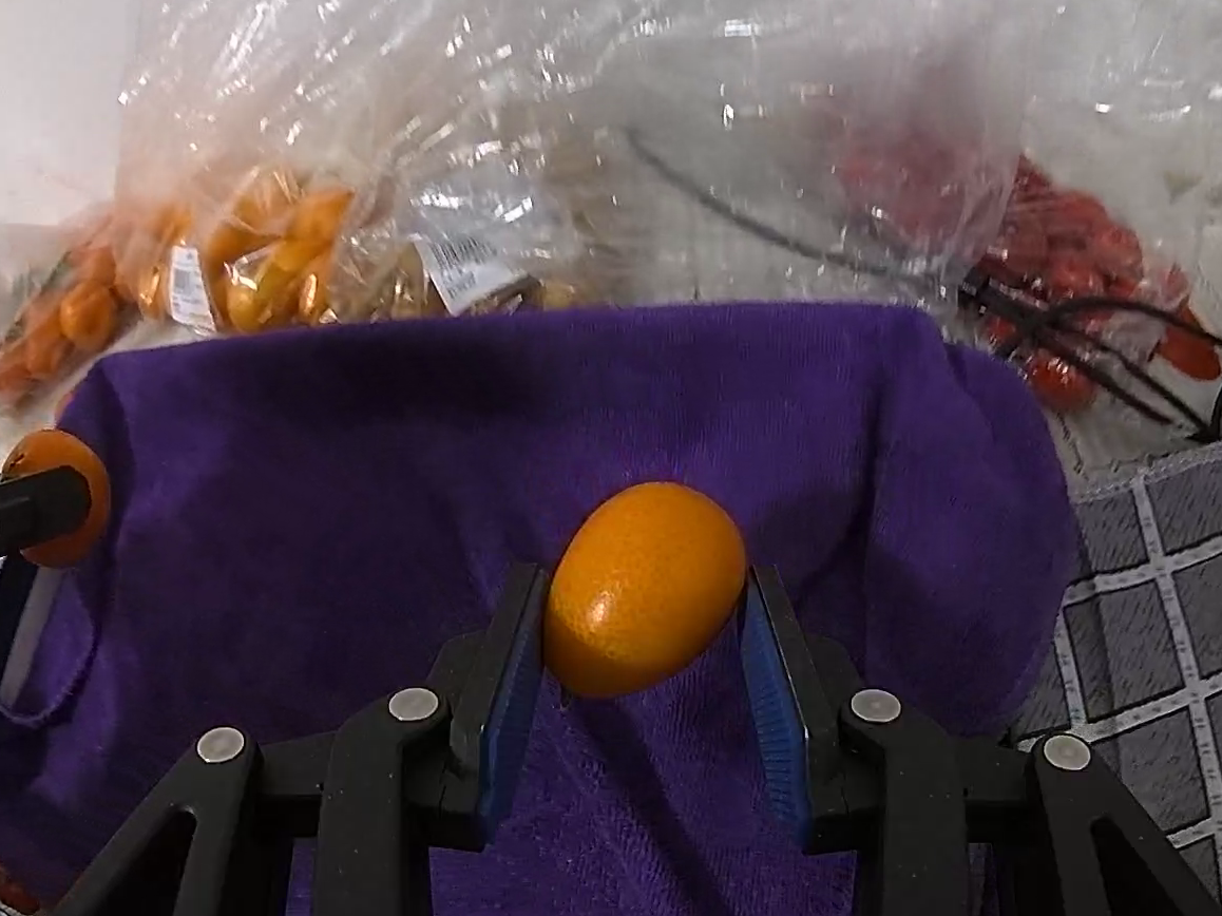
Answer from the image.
- Identify the direction, left or right, in which the purple towel seen at (329, 501) must move to be horizontally centred in the picture.
- Right.
- For the purple towel seen at (329, 501) to reach the grey checked cloth seen at (1157, 668), which vertical direction in the image does it need to move?
- Down.
- When the grey checked cloth seen at (1157, 668) is moved to the purple towel seen at (329, 501), does it go right or left in the photo?
- Left.
- Is the round orange seen at (646, 583) narrow enough for a parallel gripper with a 2in stroke? Reply YES or NO.
- YES.
- I'm trying to figure out the layout here. Is the round orange seen at (646, 583) on the left or the right of the grey checked cloth seen at (1157, 668) in the photo?
- Left.
- Does sliding the purple towel seen at (329, 501) across to the round orange seen at (646, 583) bring it closer to the camera or take it farther from the camera?
- Closer.
- Tell me: is the purple towel seen at (329, 501) closer to or farther from the camera than the grey checked cloth seen at (1157, 668)?
- Farther.
